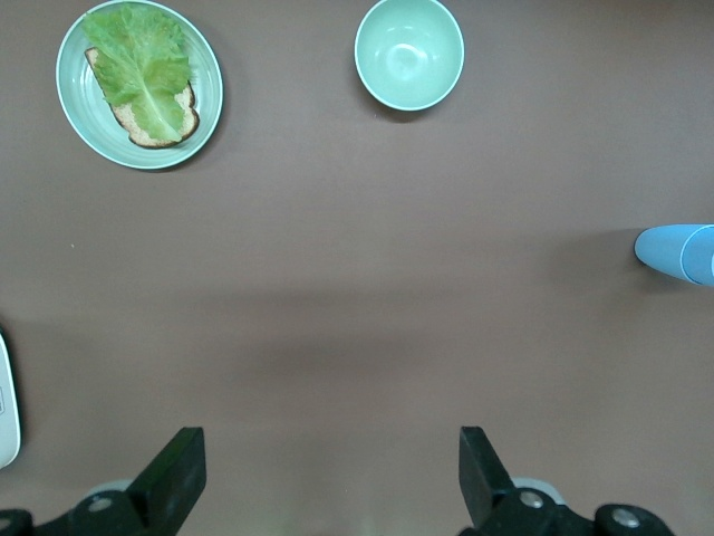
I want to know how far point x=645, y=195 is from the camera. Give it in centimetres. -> about 63.2 centimetres
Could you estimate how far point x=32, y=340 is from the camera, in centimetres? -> about 60.7 centimetres
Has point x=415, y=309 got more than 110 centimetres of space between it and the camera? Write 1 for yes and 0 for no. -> 0
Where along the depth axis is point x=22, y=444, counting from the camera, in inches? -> about 25.0 inches
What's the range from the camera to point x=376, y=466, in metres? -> about 0.681 metres
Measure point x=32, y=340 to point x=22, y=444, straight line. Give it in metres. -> about 0.165 metres
